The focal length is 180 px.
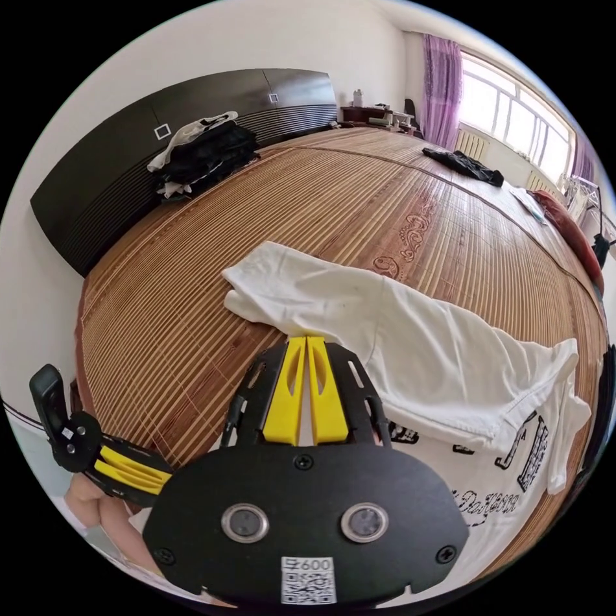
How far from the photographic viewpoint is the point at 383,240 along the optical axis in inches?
10.32

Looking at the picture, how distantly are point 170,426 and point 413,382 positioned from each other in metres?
0.281

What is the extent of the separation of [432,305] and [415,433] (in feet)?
0.424

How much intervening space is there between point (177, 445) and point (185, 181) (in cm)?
63.9

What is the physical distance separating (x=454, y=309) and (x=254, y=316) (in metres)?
0.229

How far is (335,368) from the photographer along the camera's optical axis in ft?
0.287

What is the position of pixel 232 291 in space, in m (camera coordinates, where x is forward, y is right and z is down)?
(0.229, -0.099, -0.022)

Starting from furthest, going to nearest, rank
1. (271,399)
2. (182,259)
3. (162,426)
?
1. (182,259)
2. (162,426)
3. (271,399)

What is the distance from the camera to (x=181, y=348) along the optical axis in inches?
8.30

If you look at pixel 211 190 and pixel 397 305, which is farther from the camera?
pixel 211 190

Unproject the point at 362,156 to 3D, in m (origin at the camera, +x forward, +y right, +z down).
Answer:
(0.495, 0.186, -0.528)

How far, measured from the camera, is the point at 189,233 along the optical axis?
1.143 feet

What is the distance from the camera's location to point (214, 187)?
47.8cm

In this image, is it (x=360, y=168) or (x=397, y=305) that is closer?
(x=397, y=305)

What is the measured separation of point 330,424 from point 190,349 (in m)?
0.222

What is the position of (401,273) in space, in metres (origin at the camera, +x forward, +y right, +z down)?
(0.227, 0.126, -0.047)

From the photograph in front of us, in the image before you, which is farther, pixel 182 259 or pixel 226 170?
pixel 226 170

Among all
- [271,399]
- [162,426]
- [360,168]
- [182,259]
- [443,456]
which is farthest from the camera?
[360,168]

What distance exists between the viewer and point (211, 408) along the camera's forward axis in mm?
169

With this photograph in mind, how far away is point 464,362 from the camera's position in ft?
0.468

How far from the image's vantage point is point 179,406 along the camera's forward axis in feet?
0.560

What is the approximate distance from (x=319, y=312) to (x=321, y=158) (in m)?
0.592

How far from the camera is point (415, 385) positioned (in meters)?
0.143
